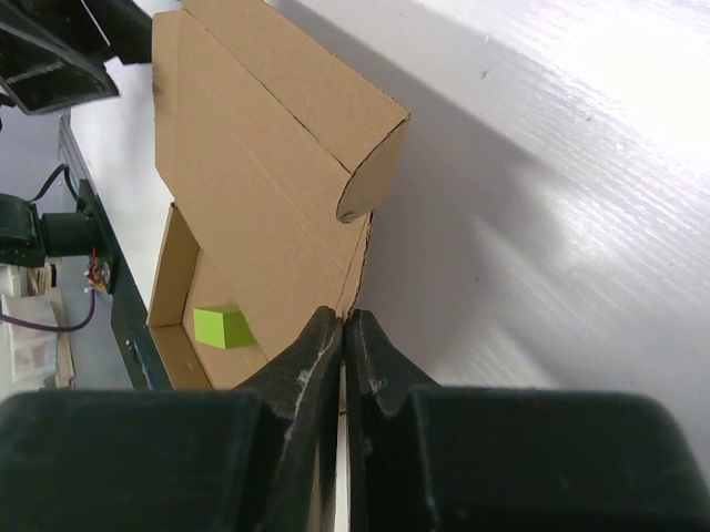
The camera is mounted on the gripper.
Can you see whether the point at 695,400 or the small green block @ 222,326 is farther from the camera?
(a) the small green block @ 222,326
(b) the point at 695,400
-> a
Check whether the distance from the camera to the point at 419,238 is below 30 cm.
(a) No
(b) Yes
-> b
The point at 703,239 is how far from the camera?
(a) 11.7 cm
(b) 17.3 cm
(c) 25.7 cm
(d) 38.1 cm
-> a
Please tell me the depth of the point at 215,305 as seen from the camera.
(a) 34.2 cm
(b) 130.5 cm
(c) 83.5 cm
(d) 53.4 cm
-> a
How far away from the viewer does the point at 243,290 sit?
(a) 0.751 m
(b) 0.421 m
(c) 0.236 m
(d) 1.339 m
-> c
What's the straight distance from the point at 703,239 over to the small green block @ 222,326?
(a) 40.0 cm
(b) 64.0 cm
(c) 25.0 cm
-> c
